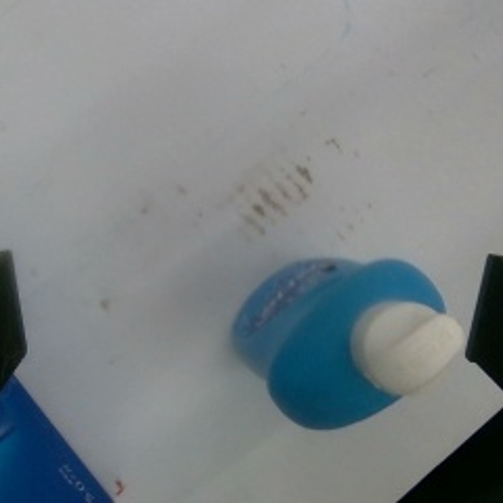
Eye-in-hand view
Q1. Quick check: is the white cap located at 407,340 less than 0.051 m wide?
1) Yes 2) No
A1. 1) Yes

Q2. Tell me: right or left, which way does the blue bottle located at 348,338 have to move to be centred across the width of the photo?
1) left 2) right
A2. 1) left

